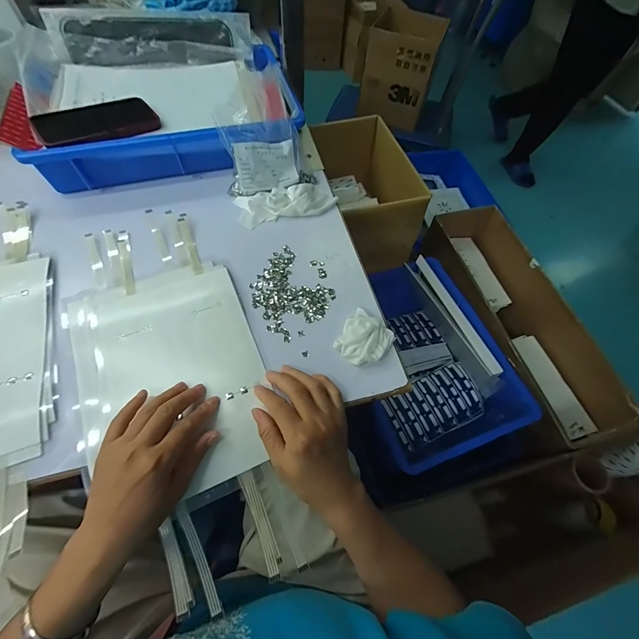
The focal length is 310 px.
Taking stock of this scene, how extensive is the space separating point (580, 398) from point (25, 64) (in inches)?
53.19

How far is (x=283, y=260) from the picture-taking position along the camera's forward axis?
464mm

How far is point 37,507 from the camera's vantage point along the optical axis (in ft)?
1.246

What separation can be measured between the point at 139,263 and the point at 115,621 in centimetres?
44.2

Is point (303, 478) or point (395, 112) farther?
point (395, 112)

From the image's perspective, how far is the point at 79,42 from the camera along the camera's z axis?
21.25 inches

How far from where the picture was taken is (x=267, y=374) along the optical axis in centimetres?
36.5

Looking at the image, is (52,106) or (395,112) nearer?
(52,106)

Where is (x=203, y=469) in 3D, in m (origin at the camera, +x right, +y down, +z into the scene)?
(-0.120, 0.154, 0.324)

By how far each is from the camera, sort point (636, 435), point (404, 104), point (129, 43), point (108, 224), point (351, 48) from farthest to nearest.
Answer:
point (351, 48), point (404, 104), point (636, 435), point (129, 43), point (108, 224)

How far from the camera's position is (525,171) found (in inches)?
68.38

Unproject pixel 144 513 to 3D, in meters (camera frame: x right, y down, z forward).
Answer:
(-0.153, 0.170, 0.275)

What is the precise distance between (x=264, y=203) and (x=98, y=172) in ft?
0.847

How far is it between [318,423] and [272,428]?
0.049 metres

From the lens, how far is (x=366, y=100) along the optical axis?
5.216ft

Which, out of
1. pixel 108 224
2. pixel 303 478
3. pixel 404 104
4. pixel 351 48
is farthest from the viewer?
pixel 351 48

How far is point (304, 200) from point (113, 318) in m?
0.319

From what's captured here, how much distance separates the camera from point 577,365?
84.6cm

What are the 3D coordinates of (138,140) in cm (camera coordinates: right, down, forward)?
(-26.7, -26.3, 46.2)

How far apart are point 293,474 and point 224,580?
0.800ft

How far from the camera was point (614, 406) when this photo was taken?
0.766 metres

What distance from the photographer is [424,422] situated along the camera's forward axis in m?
0.758

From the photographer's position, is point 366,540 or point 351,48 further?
point 351,48
